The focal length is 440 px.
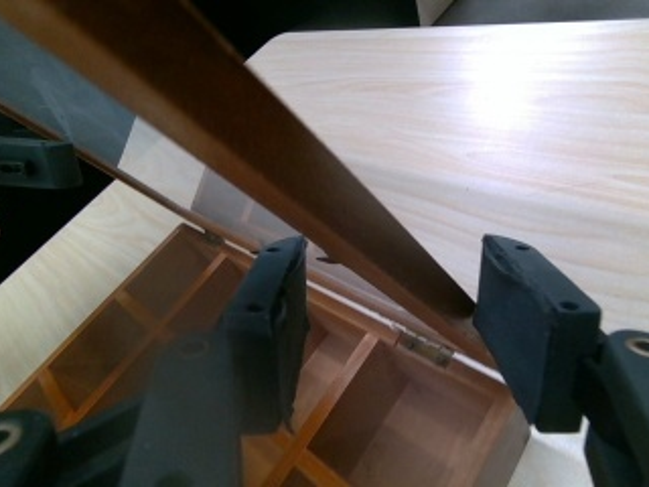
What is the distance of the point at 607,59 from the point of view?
0.324 metres

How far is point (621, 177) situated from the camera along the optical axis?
25.5 centimetres

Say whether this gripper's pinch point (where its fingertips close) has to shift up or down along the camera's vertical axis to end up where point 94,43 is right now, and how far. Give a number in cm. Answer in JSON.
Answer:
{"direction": "up", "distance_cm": 2.5}

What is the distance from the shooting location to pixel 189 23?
0.161 feet

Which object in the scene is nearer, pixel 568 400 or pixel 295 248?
pixel 568 400

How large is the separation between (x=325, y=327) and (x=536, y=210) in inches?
5.90

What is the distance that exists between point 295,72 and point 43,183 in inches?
14.95

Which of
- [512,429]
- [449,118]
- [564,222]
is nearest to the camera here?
[512,429]

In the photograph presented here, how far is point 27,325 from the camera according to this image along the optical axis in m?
0.435

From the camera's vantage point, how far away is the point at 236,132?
0.054m

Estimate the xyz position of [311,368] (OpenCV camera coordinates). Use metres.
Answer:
(-0.007, 0.075, 0.266)

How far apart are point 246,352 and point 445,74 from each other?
1.303ft

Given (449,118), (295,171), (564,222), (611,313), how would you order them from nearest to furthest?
(295,171), (611,313), (564,222), (449,118)

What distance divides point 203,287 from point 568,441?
213mm

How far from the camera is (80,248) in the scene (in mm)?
491

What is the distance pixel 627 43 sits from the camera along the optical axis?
1.071 feet

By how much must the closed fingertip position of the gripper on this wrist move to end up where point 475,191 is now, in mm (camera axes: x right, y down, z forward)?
(88, -42, 187)

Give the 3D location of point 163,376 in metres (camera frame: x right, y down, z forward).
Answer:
(-0.022, 0.019, 0.063)

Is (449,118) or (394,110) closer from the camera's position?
(449,118)

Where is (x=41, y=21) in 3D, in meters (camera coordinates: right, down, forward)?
(-0.024, -0.019, 0.040)

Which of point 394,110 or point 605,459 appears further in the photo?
point 394,110

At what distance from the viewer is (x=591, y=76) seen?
320 mm

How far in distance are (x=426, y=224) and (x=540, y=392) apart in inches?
9.08

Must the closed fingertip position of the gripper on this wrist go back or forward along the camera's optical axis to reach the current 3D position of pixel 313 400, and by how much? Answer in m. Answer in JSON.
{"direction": "forward", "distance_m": 0.142}

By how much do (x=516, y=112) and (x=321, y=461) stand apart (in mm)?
286

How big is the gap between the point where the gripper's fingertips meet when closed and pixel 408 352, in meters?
0.092

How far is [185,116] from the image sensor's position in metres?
0.049
